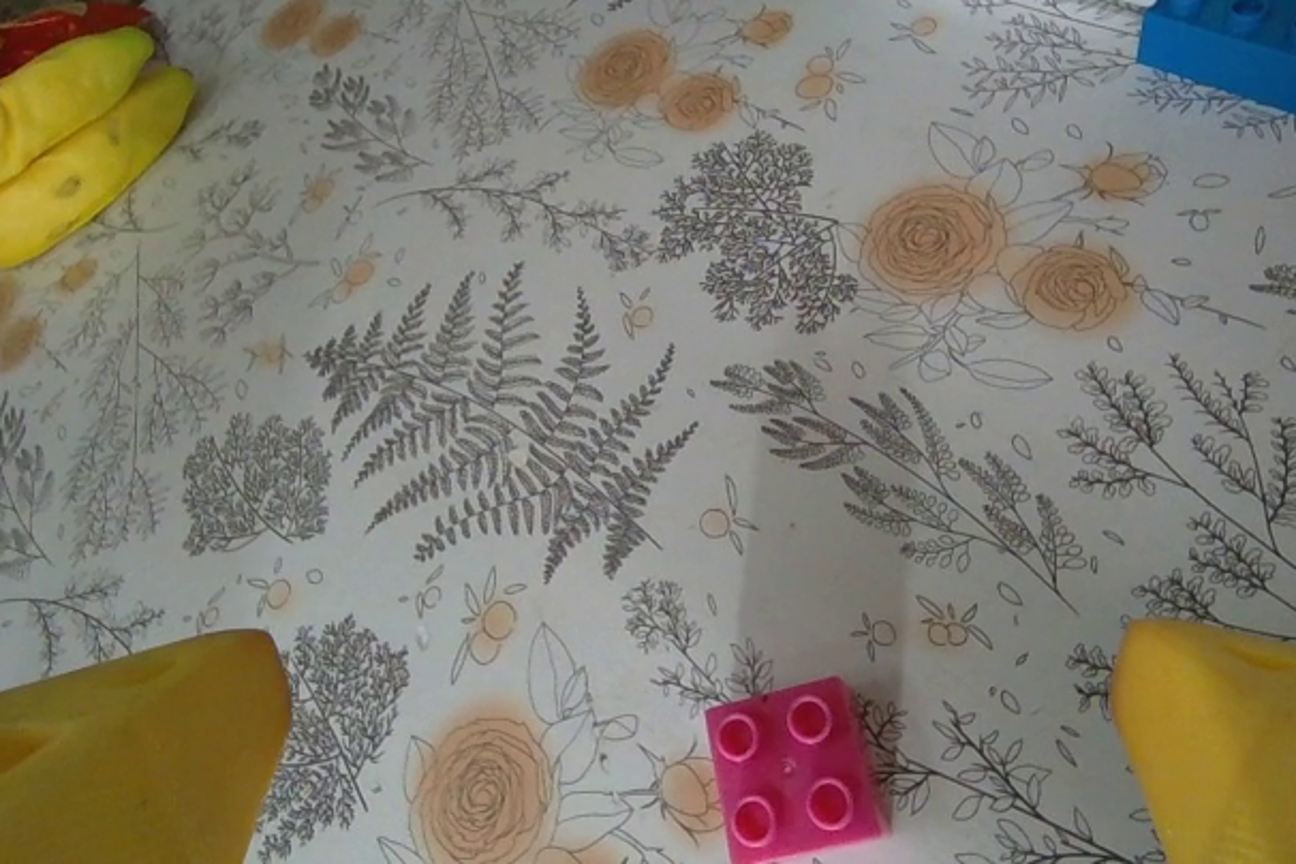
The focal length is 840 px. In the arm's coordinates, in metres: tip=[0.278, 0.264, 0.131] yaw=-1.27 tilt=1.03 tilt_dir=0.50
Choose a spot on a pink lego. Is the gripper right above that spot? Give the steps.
Pink lego: at (792, 770)
Going straight down, the gripper lands at: (846, 757)
Gap right in the image ~ -0.011 m
Gap up in the image ~ -0.002 m
Image right, in the arm's axes = (cos(yaw), sin(yaw)) = (cos(-1.27), sin(-1.27)) = (0.296, -0.955)
Image up, in the arm's axes = (-sin(yaw), cos(yaw)) = (0.955, 0.296)
Move = gap right * image right + gap up * image up = -0.011 * (0.296, -0.955) + (-0.002) * (0.955, 0.296) = (-0.005, 0.010) m
New position = tip + move = (0.278, 0.264) + (-0.005, 0.010) = (0.273, 0.274) m
Length of the move = sqrt((-0.005)**2 + 0.010**2) = 0.011 m
Lined up (within 0.02 m)? 0.011 < 0.02, so yes
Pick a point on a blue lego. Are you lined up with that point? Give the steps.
Blue lego: at (1260, 18)
Going straight down, the gripper lands at: (846, 757)
Gap right in the image ~ 0.132 m
Gap up in the image ~ 0.169 m
Image right, in the arm's axes = (cos(yaw), sin(yaw)) = (cos(-1.27), sin(-1.27)) = (0.296, -0.955)
Image up, in the arm's axes = (-sin(yaw), cos(yaw)) = (0.955, 0.296)
Move = gap right * image right + gap up * image up = 0.132 * (0.296, -0.955) + 0.169 * (0.955, 0.296) = (0.200, -0.076) m
New position = tip + move = (0.278, 0.264) + (0.200, -0.076) = (0.478, 0.188) m
Length of the move = sqrt(0.200**2 + (-0.076)**2) = 0.214 m
Lined up (within 0.02 m)? 0.214 >= 0.02, so no
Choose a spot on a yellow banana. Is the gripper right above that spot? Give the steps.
Yellow banana: at (71, 120)
Going straight down, the gripper lands at: (846, 757)
Gap right in the image ~ -0.312 m
Gap up in the image ~ 0.269 m
Image right, in the arm's axes = (cos(yaw), sin(yaw)) = (cos(-1.27), sin(-1.27)) = (0.296, -0.955)
Image up, in the arm's axes = (-sin(yaw), cos(yaw)) = (0.955, 0.296)
Move = gap right * image right + gap up * image up = -0.312 * (0.296, -0.955) + 0.269 * (0.955, 0.296) = (0.165, 0.378) m
New position = tip + move = (0.278, 0.264) + (0.165, 0.378) = (0.443, 0.642) m
Length of the move = sqrt(0.165**2 + 0.378**2) = 0.412 m
Lined up (within 0.02 m)? 0.412 >= 0.02, so no
